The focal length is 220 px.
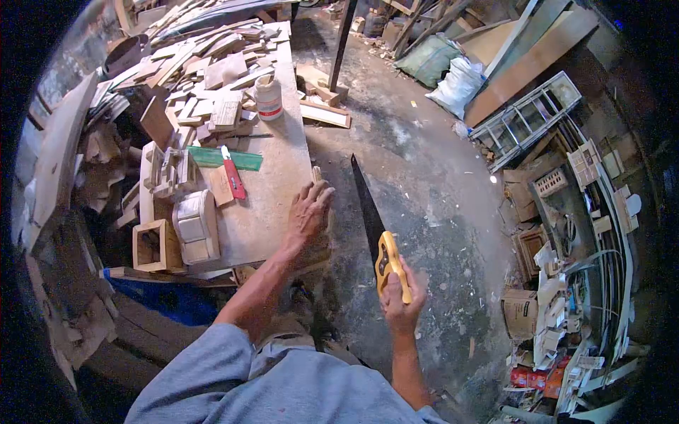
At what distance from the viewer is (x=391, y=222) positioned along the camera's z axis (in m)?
1.529

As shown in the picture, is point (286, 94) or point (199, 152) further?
point (286, 94)

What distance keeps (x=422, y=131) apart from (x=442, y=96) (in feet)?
1.593

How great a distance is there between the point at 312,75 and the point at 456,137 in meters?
1.555

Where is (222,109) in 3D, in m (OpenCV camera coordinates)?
(-0.338, -0.304, 0.474)

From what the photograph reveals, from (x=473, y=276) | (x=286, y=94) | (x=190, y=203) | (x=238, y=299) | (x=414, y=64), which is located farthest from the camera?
(x=414, y=64)

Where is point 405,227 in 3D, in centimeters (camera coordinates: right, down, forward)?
(44.2, 6.4, 153.8)

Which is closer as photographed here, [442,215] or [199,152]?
[199,152]

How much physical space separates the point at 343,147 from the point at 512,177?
5.949 ft

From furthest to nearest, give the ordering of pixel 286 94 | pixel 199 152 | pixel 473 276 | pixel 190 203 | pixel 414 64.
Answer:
pixel 414 64
pixel 473 276
pixel 286 94
pixel 199 152
pixel 190 203

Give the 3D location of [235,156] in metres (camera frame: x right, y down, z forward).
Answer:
(-0.291, -0.168, 0.512)

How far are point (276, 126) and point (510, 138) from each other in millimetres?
2161

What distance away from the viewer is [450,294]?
4.733 feet

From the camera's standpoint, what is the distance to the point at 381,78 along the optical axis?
77.18 inches

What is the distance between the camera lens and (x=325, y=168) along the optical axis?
5.087 ft

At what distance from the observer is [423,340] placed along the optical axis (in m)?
1.318

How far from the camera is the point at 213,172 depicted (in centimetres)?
49.2

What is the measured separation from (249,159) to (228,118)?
137 mm

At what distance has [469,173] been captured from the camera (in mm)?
1880

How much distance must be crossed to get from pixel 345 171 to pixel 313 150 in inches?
11.77

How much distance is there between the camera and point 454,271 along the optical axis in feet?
4.932

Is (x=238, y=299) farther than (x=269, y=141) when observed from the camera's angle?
No

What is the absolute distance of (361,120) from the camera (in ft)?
5.795
